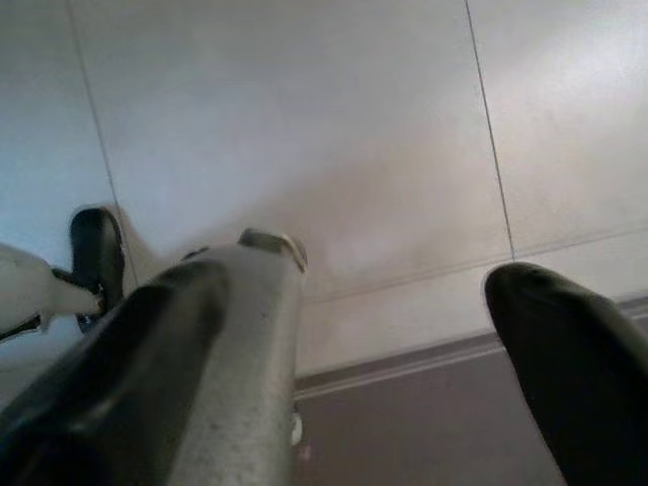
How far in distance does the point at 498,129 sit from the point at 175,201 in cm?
49.4

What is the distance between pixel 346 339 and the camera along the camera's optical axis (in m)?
0.632

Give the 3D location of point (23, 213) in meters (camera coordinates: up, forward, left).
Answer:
(0.035, 0.595, 0.437)

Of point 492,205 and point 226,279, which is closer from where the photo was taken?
point 226,279

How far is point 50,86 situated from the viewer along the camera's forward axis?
57.4 centimetres

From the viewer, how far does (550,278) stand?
0.082 meters

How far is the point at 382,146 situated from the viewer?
23.97 inches

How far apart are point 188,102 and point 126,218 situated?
0.630ft

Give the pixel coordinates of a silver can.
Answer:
[238, 376]

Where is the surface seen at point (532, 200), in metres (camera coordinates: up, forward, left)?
(0.056, 0.630, -0.320)

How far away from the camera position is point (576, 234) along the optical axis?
0.636 meters

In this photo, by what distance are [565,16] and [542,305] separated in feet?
2.278

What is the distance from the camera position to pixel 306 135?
1.965 feet

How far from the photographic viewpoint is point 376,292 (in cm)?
62.9

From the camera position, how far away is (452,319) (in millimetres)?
638

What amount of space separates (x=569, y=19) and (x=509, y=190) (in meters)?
0.260
